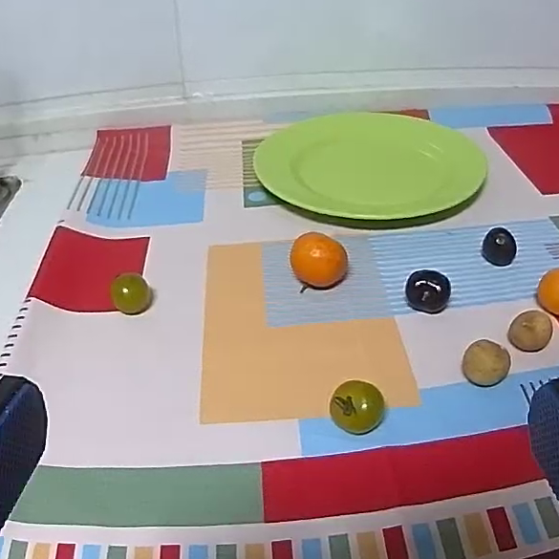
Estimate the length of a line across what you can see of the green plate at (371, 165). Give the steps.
Physical span ≈ 21.8 cm
Edges: (252, 163), (488, 173)
Apparent span = √((488 - 252)² + (173 - 163)²) = 236 px
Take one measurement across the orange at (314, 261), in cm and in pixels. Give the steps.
Physical span ≈ 4.1 cm
Edges: (289, 261), (348, 261)
Apparent span = 348 - 289 = 59 px
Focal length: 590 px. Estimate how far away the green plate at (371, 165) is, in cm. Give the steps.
Depth = focal length · physical span / apparent span = 590 · 21.8 / 236 = 54.5 cm
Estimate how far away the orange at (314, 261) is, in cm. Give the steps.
Depth = focal length · physical span / apparent span = 590 · 4.1 / 59 = 41.0 cm
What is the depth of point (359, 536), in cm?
24.8
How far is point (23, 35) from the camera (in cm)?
58.8
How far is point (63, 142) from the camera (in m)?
0.641
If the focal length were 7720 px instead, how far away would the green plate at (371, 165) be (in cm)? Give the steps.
Depth = focal length · physical span / apparent span = 7720 · 21.8 / 236 = 713.1 cm
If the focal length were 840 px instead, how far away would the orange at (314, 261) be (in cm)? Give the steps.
Depth = focal length · physical span / apparent span = 840 · 4.1 / 59 = 58.4 cm
